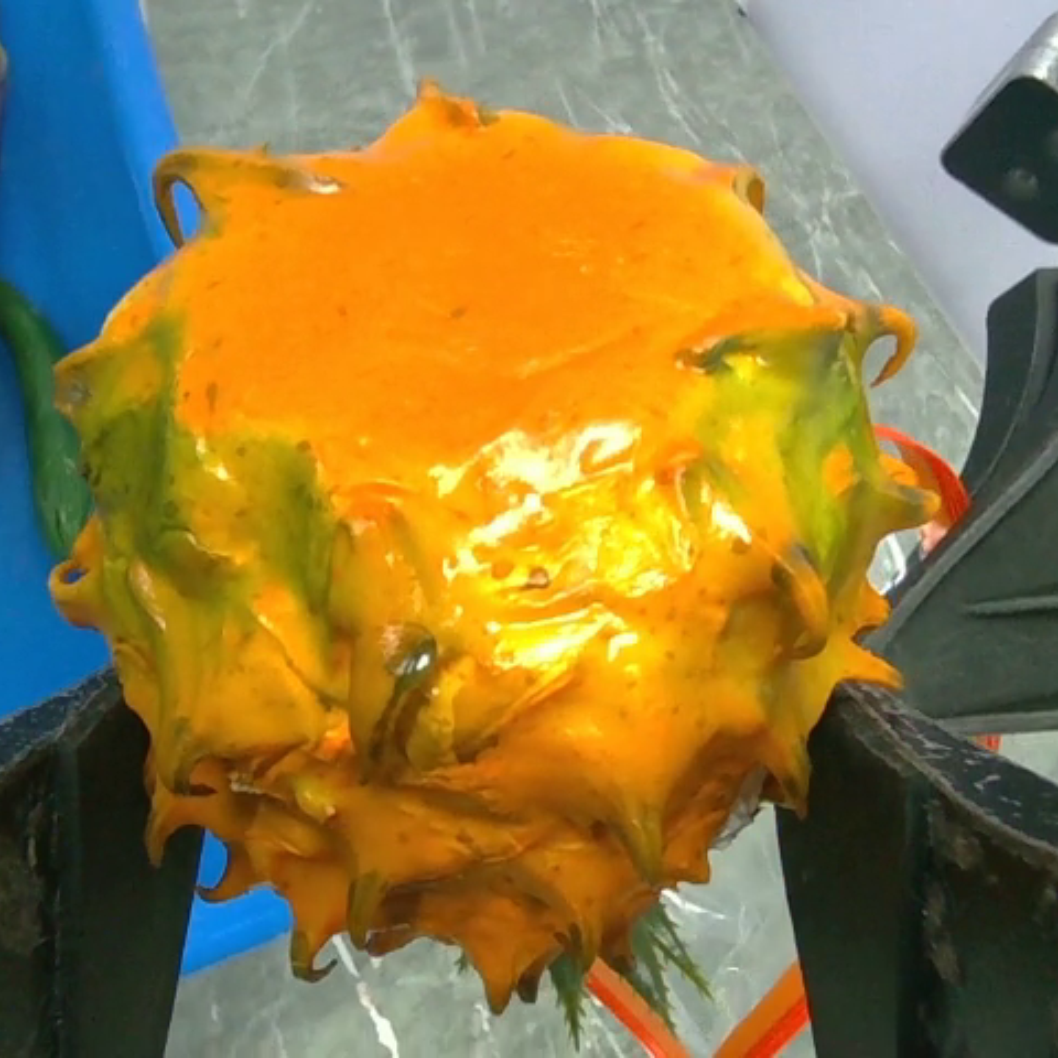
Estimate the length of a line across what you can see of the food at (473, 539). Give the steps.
True span ≈ 8.3 cm
Edges: (387, 951), (560, 129)
Apparent span = √((560 - 387)² + (951 - 129)²) = 840 px
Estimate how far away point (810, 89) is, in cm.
80.8
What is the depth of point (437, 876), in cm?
8.1
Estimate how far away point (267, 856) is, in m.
0.089
